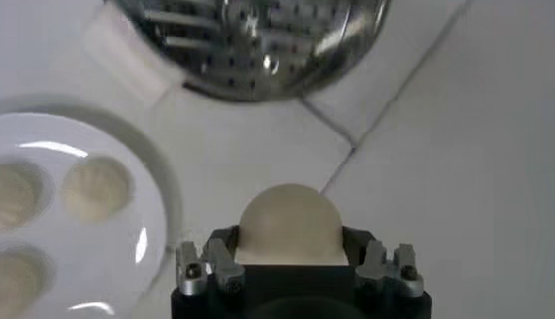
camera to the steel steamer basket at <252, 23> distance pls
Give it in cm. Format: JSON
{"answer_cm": 38.3}
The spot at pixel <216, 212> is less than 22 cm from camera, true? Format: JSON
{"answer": false}
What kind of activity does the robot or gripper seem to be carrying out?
Moving round, pale dough-like food
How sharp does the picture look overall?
Somewhat soft and blurry
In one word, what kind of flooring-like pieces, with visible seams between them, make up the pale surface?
Tiles
